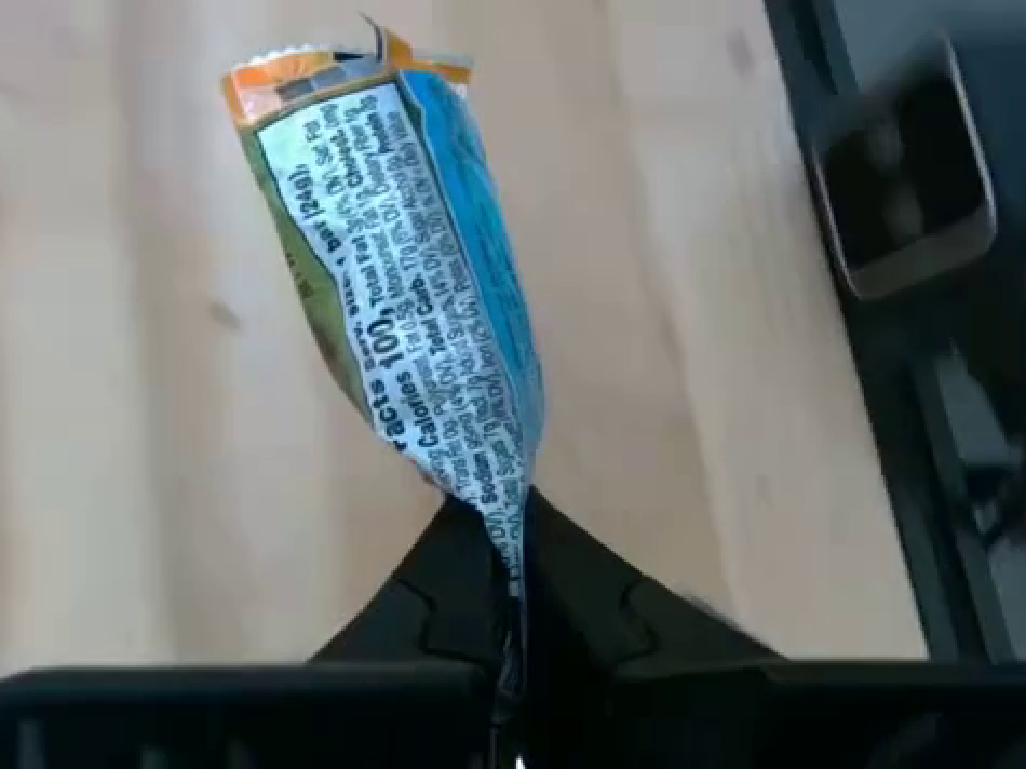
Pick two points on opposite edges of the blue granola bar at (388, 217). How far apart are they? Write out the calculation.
Real size ≈ 6.3 cm
Endpoints: (337, 51), (479, 511)
Size in pixels = √((479 − 337)² + (511 − 51)²) = 481 px
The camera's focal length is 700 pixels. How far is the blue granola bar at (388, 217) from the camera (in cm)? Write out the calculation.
Depth = focal length × real size / size in pixels = 700 × 6.3 / 481 = 9.2 cm
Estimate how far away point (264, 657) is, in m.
0.163
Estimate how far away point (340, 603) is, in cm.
16.5
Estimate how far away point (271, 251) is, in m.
0.181
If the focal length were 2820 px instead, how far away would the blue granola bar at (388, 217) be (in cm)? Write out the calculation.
Depth = focal length × real size / size in pixels = 2820 × 6.3 / 481 = 36.9 cm
